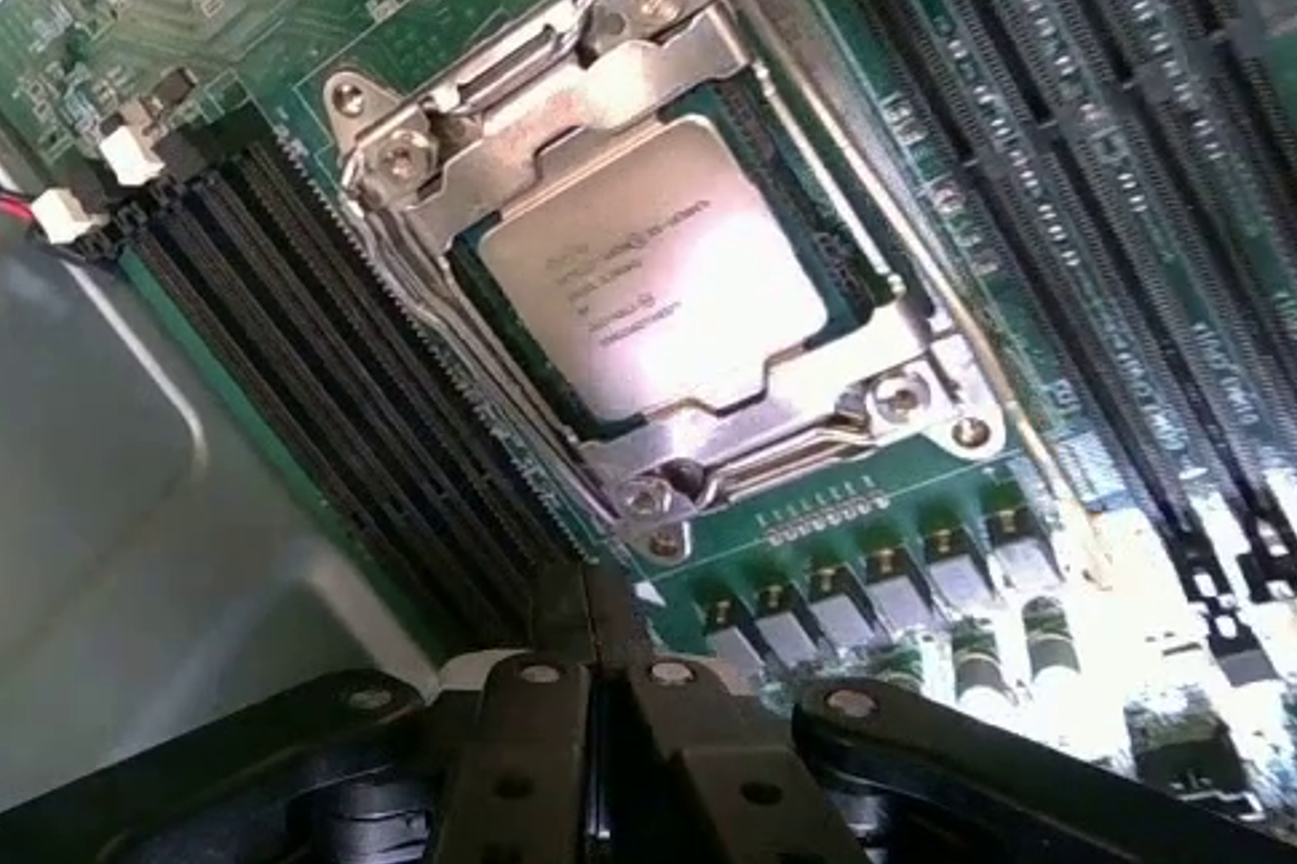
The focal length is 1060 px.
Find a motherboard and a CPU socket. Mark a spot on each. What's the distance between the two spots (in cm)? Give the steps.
Motherboard: at (731, 129), depth: about 14.9 cm
CPU socket: at (637, 215), depth: about 15.5 cm
Gap across the image: about 1.7 cm
Depth gap = 15.5 - 14.9 = 0.6 cm
Distance = sqrt(gap across the image^2 + depth gap^2) = sqrt(1.7^2 + 0.6^2) = 1.8 cm
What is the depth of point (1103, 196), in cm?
13.9
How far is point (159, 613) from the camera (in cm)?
18.0
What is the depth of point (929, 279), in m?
0.152
